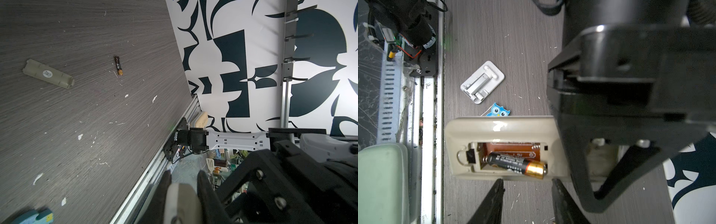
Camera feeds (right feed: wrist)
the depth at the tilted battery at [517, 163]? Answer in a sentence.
The tilted battery at [517, 163] sits about 9.0 cm away.
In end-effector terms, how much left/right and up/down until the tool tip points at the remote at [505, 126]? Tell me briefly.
Approximately 1.5 cm to the left and 4.1 cm up.
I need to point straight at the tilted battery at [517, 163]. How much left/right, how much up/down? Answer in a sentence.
That's 0.8 cm to the left and 1.7 cm up.
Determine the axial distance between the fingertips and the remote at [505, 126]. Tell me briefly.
Estimated 1.2 cm.
